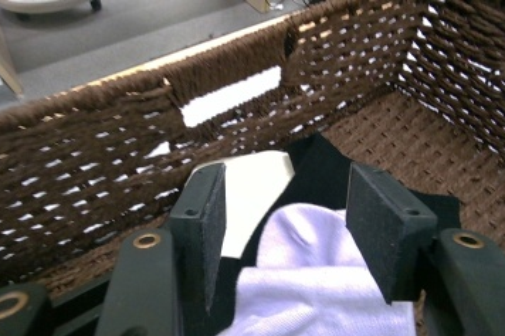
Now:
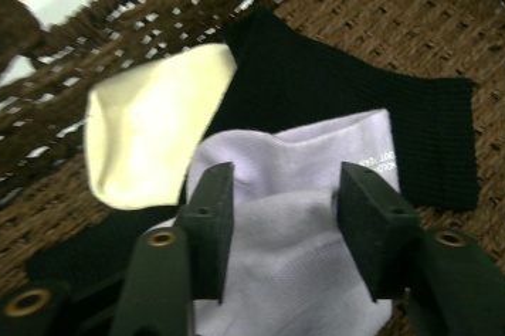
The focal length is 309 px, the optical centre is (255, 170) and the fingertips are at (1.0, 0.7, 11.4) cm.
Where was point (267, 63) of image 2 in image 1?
[318, 165]
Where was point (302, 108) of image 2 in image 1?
[341, 198]
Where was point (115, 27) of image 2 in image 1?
[222, 132]
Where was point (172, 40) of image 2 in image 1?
[248, 145]
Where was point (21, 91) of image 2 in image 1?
[159, 162]
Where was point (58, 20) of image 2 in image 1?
[195, 124]
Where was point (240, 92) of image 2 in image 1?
[299, 183]
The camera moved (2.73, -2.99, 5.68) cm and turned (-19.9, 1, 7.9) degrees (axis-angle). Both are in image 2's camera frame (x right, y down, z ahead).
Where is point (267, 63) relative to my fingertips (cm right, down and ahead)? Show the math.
Same point in image 1: (318, 165)
Lens distortion: small
Corrected for the turn = (318, 165) rotated by (19.9, -1, -7.9) degrees = (308, 44)
Shift in x = 308 − 267 = 41 px
Pixels from centre = 308 − 255 = 53 px
Depth = (focal length × move right − pixels from centre × move ahead) ÷ shift = (309 × 2.73 − 53 × 5.68) ÷ 41 = (843.57 − 301.04) ÷ 41 = 542.53 ÷ 41 = 13.2 cm
Right of the camera = (x − centre x) × depth ÷ focal length = (267 − 255) × 13.2 ÷ 309 = 0.5 cm
Down from the camera = (y − centre y) × depth ÷ focal length = (63 − 170) × 13.2 ÷ 309 = -4.6 cm
Offset = (right, down, depth) − fingertips = (0.5, -4.6, 13.2) − (1.0, 0.7, 11.4) = (-0.5, -5.3, 1.8) cm
Between the fingers? no
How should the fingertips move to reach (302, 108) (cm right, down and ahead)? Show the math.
Same point in image 1: (341, 198)
Lens distortion: small
Corrected for the turn = (341, 198) rotated by (19.9, -1, -7.9) degrees = (334, 77)
Shift in x = 334 − 302 = 32 px
Pixels from centre = 334 − 255 = 79 px
Depth = (focal length × move right − pixels from centre × move ahead) ÷ shift = (309 × 2.73 − 79 × 5.68) ÷ 32 = (843.57 − 448.72) ÷ 32 = 394.85 ÷ 32 = 12.3 cm
Right of the camera = (x − centre x) × depth ÷ focal length = (302 − 255) × 12.3 ÷ 309 = 1.9 cm
Down from the camera = (y − centre y) × depth ÷ focal length = (108 − 170) × 12.3 ÷ 309 = -2.5 cm
Offset = (right, down, depth) − fingertips = (1.9, -2.5, 12.3) − (1.0, 0.7, 11.4) = (0.9, -3.2, 0.9) cm
Between the fingers? no
